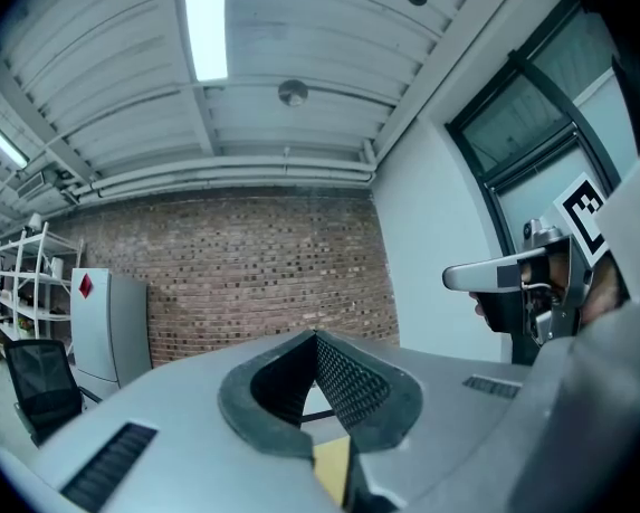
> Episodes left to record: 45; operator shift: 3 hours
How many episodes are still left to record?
45 episodes
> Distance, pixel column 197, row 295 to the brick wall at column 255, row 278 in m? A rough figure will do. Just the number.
0.6
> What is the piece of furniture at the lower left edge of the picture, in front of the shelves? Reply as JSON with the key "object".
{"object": "black office chair"}
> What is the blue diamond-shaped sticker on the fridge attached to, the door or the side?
The diamond is red, and it's on the door.
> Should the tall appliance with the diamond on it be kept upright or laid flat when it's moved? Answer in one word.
Upright
